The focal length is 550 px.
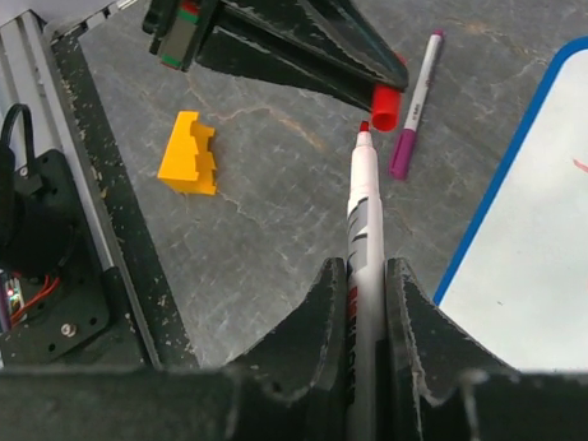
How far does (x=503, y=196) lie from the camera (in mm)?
287

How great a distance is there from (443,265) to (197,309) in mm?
198

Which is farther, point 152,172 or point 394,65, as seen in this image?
point 152,172

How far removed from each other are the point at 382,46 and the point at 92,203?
1.238 ft

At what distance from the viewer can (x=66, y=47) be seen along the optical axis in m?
0.644

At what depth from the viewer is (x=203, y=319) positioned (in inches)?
17.67

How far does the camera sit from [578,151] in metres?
0.247

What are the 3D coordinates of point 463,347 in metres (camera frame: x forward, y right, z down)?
(0.084, 0.027, 0.020)

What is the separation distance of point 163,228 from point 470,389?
18.83 inches

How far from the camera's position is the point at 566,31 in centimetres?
42.1

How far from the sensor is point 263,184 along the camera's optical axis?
47.4 cm

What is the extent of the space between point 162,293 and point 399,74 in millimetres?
322

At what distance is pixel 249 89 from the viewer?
0.517 m

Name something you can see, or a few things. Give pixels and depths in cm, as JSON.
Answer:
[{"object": "purple marker", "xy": [415, 108], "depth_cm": 43.6}, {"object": "white marker", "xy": [364, 204], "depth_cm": 14.8}, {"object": "yellow brick", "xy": [189, 153], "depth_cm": 47.3}]

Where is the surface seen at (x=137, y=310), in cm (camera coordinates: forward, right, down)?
(48.0, -12.6, 7.4)

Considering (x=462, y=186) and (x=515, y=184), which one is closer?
(x=515, y=184)

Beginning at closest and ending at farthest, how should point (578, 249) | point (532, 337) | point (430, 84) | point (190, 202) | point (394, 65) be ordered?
point (394, 65), point (578, 249), point (532, 337), point (430, 84), point (190, 202)

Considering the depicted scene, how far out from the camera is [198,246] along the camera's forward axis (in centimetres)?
47.6
